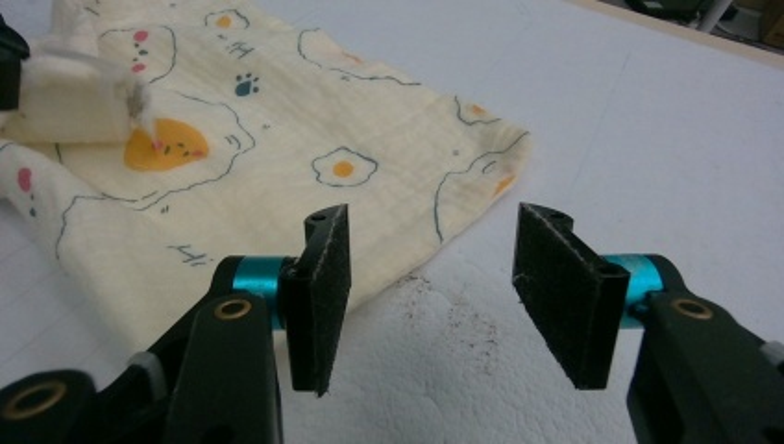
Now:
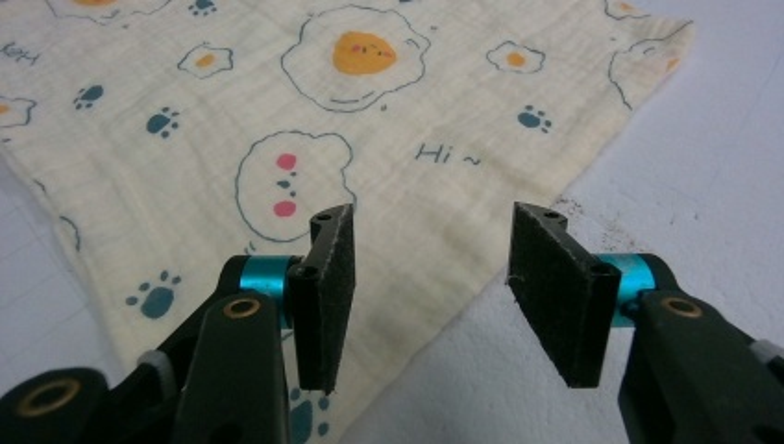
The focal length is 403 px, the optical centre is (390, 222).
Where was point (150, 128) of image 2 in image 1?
out of view
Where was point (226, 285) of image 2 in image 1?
on the gripper
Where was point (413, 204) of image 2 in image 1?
hidden
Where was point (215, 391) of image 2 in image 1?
on the gripper
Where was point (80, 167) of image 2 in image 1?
out of view
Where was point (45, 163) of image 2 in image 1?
out of view
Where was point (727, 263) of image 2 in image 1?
hidden
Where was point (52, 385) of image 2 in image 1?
on the gripper
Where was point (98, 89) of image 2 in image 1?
out of view
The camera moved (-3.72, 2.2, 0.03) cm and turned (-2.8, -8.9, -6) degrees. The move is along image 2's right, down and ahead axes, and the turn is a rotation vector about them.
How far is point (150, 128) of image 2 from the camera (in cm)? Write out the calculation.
Match in image 1: out of view, so can't triangulate
Estimated depth ≈ 17.9 cm
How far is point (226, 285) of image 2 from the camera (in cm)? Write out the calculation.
Match in image 1: it moves with the camera, so can't triangulate
Estimated depth ≈ 7.6 cm
